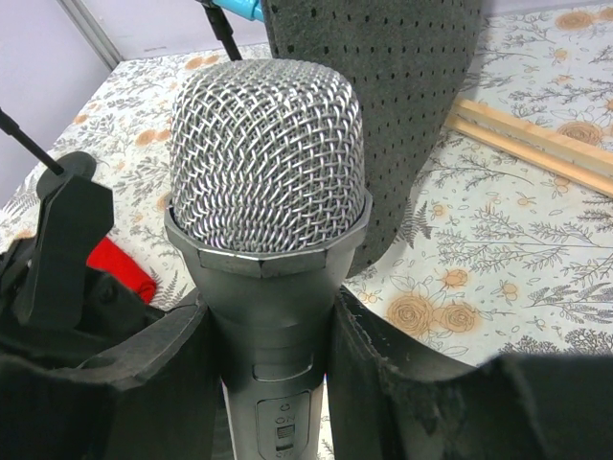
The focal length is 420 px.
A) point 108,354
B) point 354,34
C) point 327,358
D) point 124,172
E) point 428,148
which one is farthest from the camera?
point 124,172

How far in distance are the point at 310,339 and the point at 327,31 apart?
0.600ft

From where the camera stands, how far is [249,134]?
3.21 inches

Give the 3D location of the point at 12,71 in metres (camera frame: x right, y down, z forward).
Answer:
(-0.555, -0.301, 0.739)

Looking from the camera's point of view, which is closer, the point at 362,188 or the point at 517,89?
the point at 362,188

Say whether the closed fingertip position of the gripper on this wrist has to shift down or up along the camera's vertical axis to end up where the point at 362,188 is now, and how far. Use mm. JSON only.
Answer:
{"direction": "up", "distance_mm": 30}

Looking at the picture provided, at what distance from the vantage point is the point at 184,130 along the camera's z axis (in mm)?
85

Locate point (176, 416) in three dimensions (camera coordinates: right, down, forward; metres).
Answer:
(-0.023, 0.034, 0.073)

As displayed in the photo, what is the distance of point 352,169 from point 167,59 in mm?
871

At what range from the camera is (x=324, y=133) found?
8.5cm

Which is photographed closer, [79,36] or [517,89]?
[517,89]

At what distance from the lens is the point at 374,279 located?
1.369 ft

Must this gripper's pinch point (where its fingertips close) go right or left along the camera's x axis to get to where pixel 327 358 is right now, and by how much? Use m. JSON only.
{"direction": "right", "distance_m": 0.018}

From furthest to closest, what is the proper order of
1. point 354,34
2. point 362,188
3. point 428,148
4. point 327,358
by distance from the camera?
point 428,148
point 354,34
point 327,358
point 362,188

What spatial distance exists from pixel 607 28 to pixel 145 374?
2.159ft

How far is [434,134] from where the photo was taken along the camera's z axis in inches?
16.66

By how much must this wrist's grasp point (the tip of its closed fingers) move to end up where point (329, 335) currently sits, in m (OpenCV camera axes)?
(0.018, 0.010, -0.032)

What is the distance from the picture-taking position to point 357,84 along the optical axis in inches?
10.69

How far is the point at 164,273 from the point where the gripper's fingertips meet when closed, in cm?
38.9

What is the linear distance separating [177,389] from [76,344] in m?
0.194

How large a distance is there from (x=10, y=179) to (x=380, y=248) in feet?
2.482

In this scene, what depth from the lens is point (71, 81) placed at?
0.850 metres

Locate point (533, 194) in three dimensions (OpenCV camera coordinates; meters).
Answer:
(0.222, -0.035, 0.423)

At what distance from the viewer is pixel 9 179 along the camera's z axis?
75.1 cm

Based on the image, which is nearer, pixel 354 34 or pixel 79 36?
pixel 354 34

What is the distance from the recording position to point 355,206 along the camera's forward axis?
0.314 ft

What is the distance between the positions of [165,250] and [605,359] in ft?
1.740
